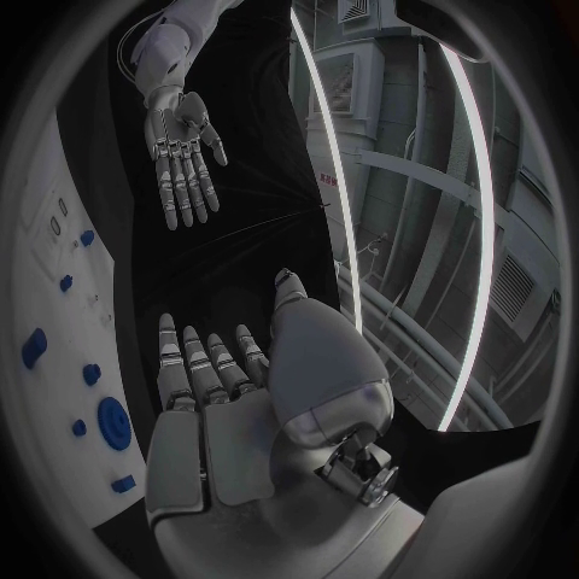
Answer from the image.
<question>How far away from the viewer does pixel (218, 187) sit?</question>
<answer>67 centimetres.</answer>
